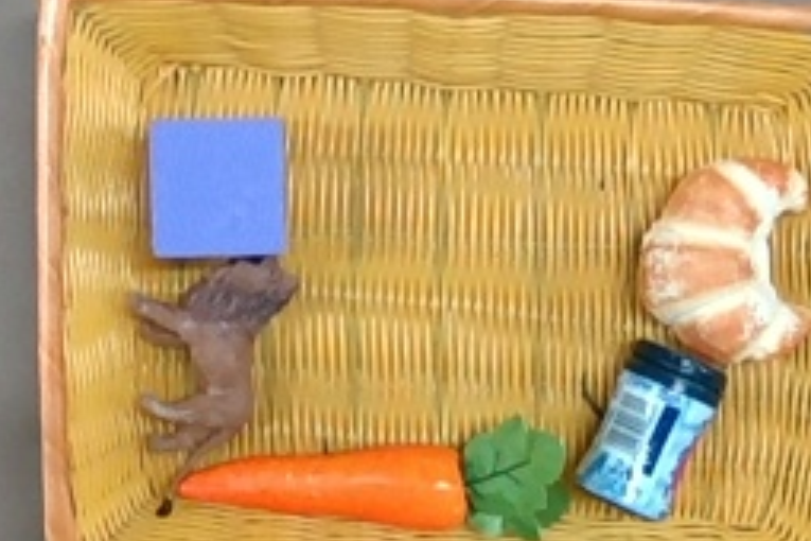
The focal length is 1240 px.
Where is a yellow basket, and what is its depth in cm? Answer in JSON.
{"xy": [494, 141], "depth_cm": 60.7}
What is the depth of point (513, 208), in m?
0.609
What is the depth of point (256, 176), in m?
0.546
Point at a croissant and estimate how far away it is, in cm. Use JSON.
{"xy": [704, 262], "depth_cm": 57.0}
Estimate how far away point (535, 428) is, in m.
0.588
